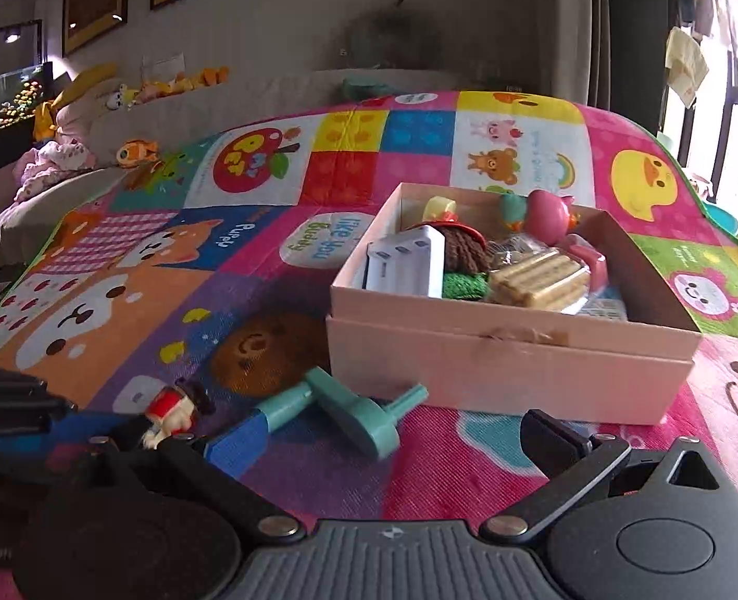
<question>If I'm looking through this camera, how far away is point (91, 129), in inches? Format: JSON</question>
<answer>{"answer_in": 57.2}</answer>
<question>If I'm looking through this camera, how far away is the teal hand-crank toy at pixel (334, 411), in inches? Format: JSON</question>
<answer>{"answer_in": 7.3}</answer>
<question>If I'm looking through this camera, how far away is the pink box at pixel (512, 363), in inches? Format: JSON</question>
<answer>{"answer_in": 6.9}</answer>
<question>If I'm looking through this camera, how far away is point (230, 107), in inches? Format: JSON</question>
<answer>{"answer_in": 49.0}</answer>
